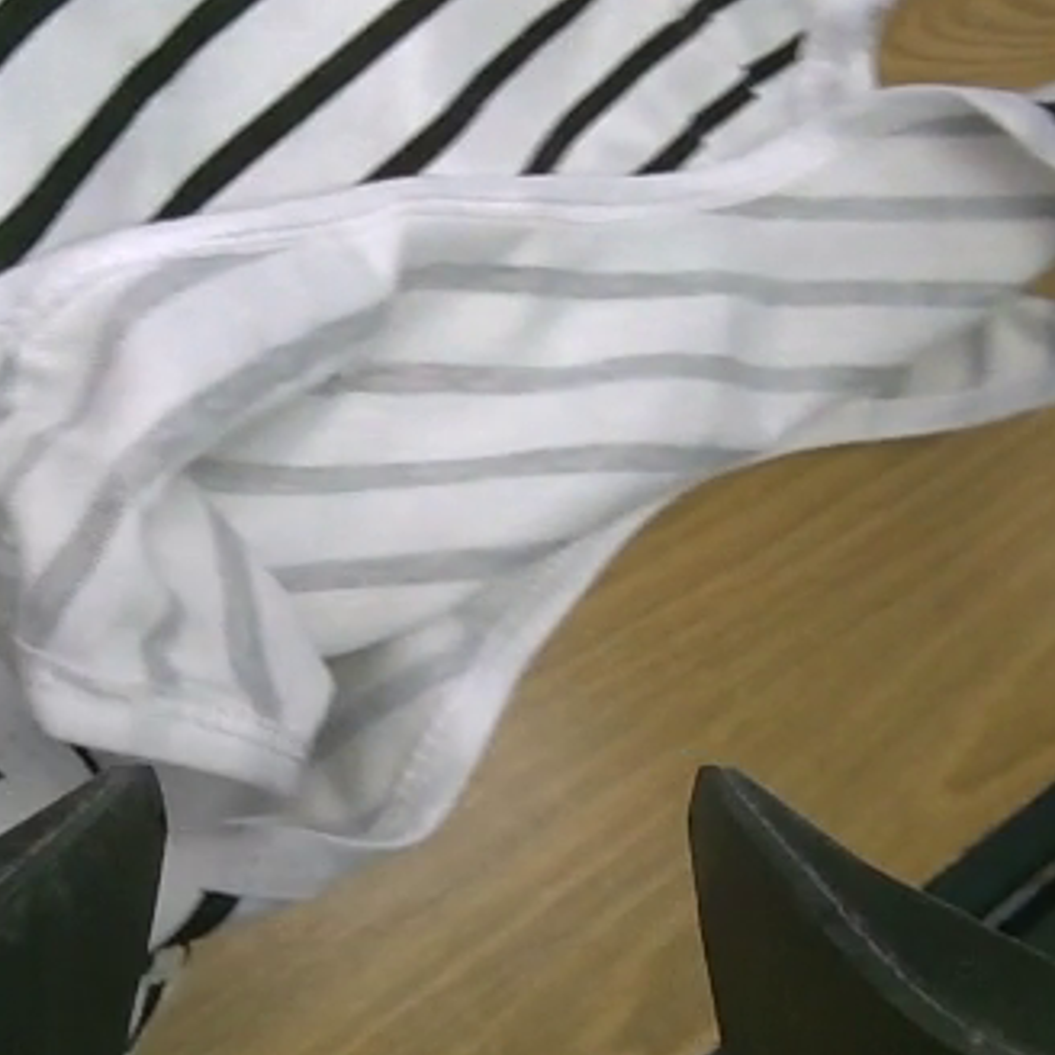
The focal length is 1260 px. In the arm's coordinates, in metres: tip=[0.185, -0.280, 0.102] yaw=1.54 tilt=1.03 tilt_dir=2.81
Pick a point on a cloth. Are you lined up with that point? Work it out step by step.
Cloth: at (310, 239)
Spot straight below the gripper: (304, 791)
Offset right in the image ≈ -0.003 m
Offset up in the image ≈ 0.081 m
Image right, in the arm's axes = (cos(yaw), sin(yaw)) = (cos(1.54), sin(1.54)) = (0.031, 1.000)
Image up, in the arm's axes = (-sin(yaw), cos(yaw)) = (-1.000, 0.031)
Move = offset right × image right + offset up × image up = -0.003 × (0.031, 1.000) + 0.081 × (-1.000, 0.031) = (-0.081, 0.000) m
New position = tip + move = (0.185, -0.280) + (-0.081, 0.000) = (0.104, -0.280) m
Distance to move = √((-0.081)² + 0.000²) = 0.081 m
Lined up (within 0.02 m)? 0.081 ≥ 0.02, so no
